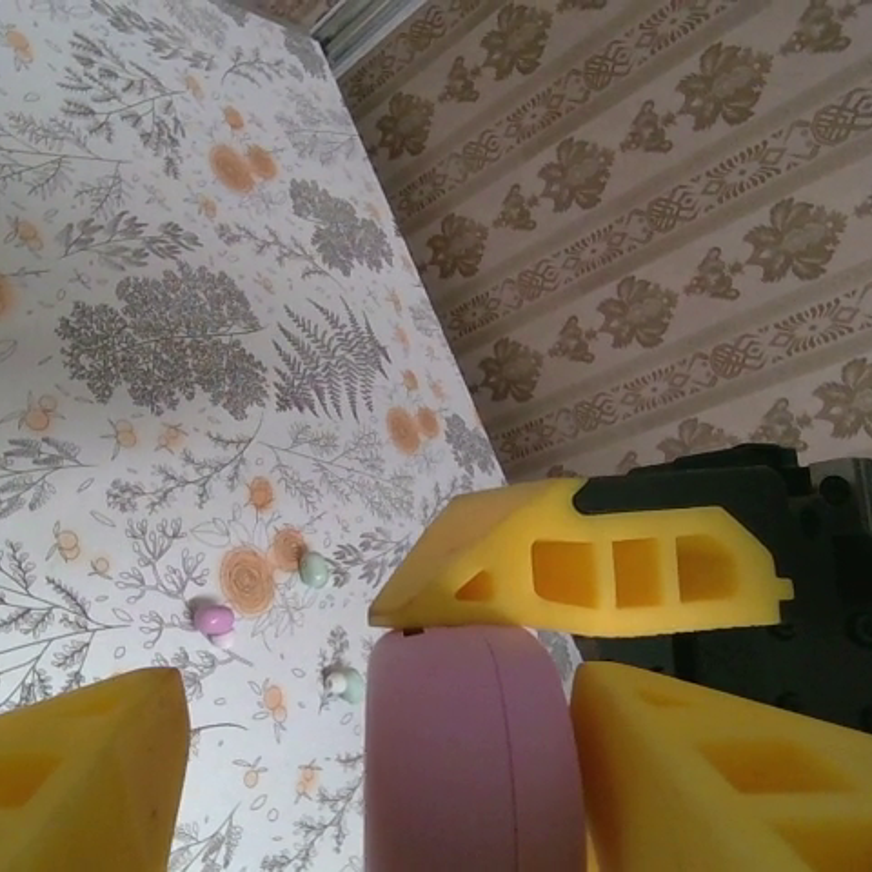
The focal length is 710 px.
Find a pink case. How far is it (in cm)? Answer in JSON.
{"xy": [471, 771], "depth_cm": 8.1}
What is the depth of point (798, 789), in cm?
6.6
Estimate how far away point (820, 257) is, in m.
0.564
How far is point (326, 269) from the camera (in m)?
0.573
